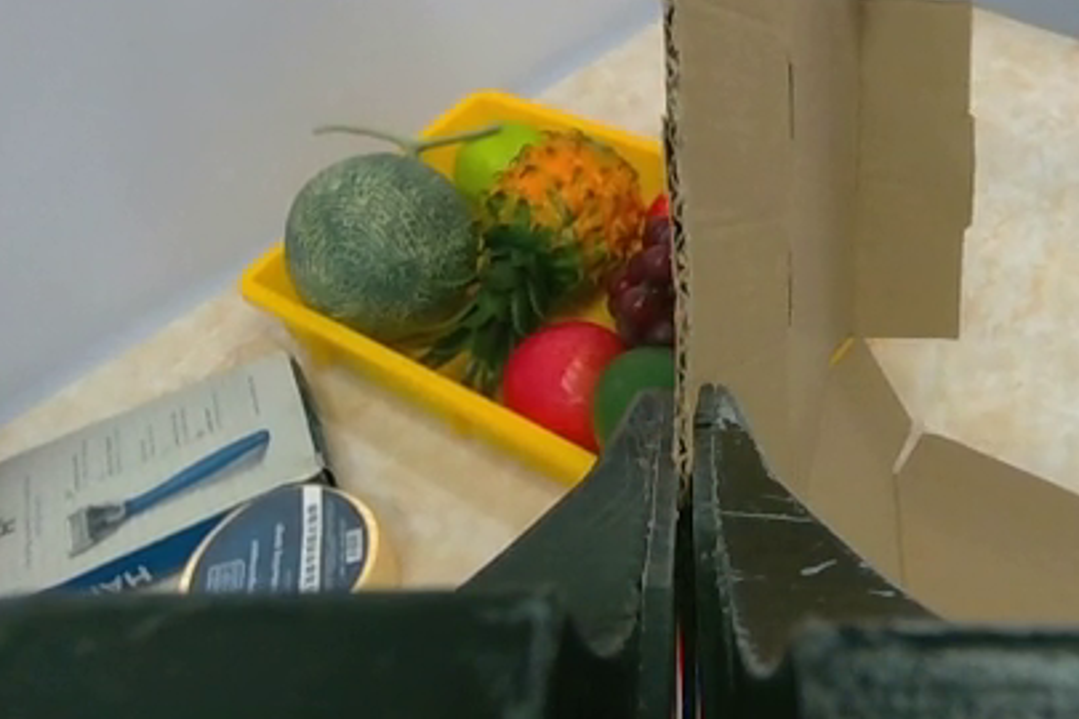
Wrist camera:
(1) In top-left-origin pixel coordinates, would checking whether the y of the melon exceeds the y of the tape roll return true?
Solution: No
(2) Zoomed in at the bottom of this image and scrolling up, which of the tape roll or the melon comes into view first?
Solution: The tape roll
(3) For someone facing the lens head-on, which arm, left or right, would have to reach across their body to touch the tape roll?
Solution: Left
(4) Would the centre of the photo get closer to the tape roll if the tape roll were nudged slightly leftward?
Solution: No
